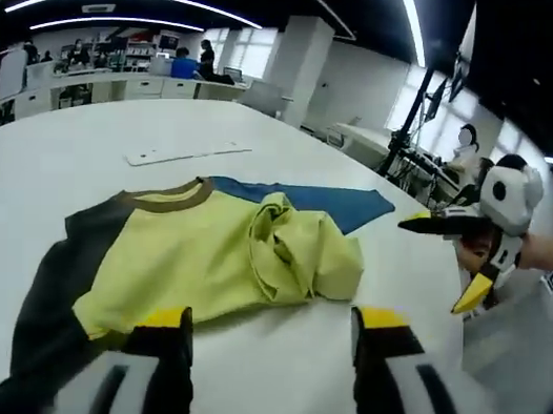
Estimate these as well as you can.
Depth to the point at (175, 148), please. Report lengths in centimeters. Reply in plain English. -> The camera sees the point at (175, 148) at a depth of 39.3 centimeters.
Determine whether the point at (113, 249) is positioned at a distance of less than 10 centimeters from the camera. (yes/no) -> No.
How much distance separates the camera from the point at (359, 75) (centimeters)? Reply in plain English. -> The z-distance from the camera to the point at (359, 75) is 396.3 centimeters.
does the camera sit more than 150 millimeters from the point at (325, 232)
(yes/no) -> Yes.
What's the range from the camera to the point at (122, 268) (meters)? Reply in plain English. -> The range from the camera to the point at (122, 268) is 0.154 meters.
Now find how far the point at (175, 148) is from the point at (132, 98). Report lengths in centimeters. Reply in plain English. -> The estimated distance from the point at (175, 148) to the point at (132, 98) is 191.5 centimeters.
